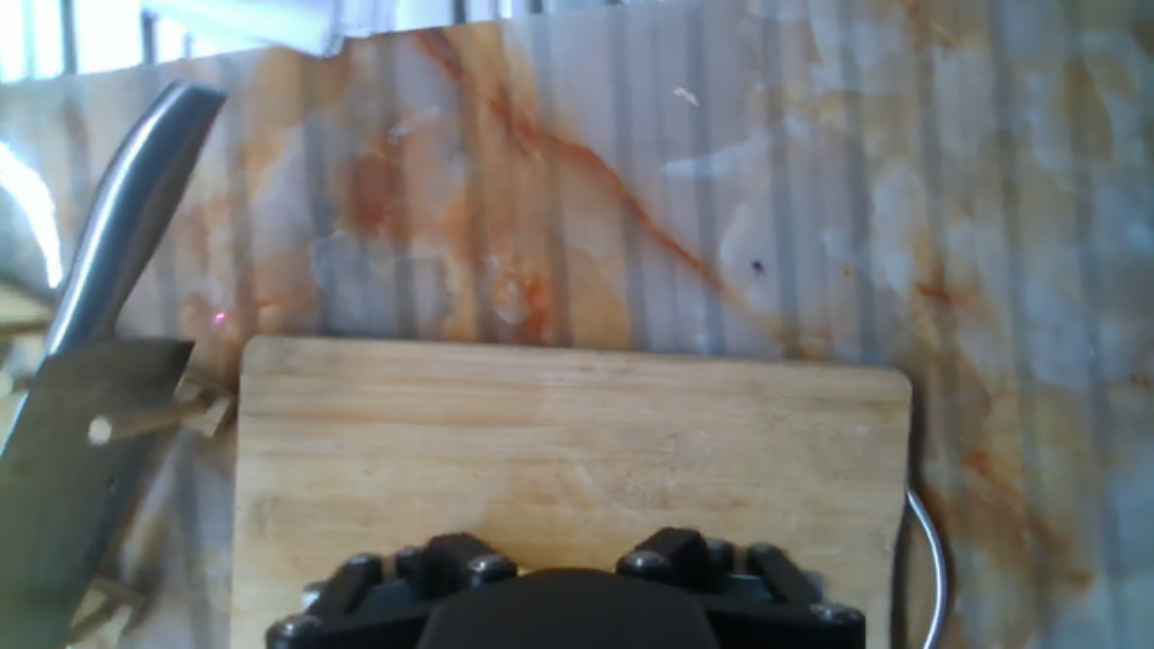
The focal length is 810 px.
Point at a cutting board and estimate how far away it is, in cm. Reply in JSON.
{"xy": [547, 449], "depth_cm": 40.7}
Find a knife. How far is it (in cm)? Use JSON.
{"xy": [69, 478], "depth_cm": 36.0}
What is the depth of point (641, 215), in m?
0.425
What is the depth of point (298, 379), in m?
0.403
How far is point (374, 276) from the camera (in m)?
0.421
